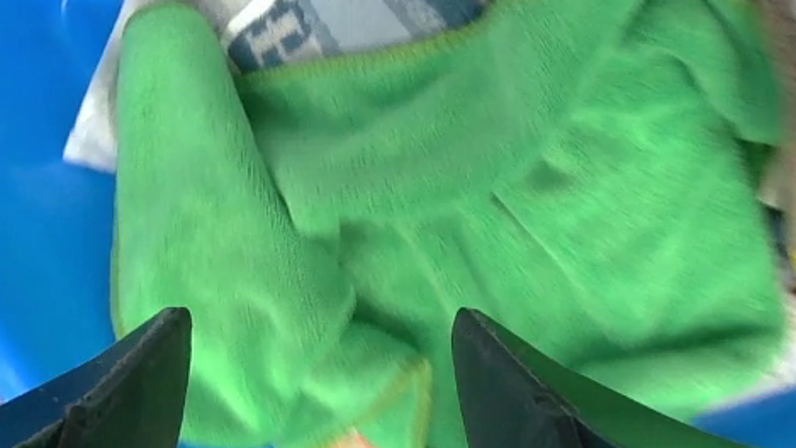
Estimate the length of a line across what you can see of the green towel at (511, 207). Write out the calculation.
Actual size ≈ 21.6 cm
Edges: (112, 268), (749, 171)
Size in pixels = √((749 - 112)² + (268 - 171)²) = 644 px
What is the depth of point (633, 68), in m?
0.18
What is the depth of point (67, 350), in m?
0.22
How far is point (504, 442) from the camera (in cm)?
10.8
